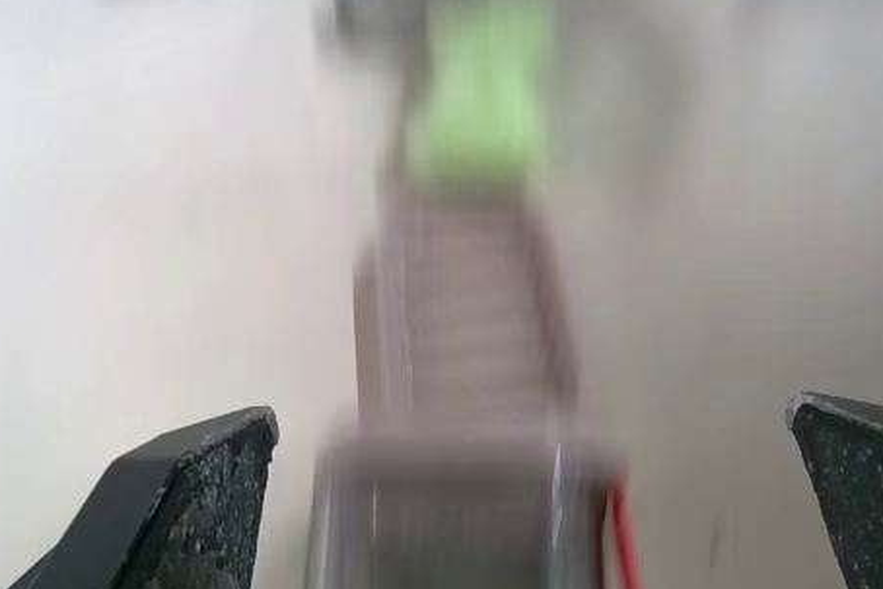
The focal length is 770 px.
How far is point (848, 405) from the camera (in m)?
0.095
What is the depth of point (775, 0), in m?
0.310
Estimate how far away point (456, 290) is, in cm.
24.2
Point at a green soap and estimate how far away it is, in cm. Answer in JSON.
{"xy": [481, 125], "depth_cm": 28.0}
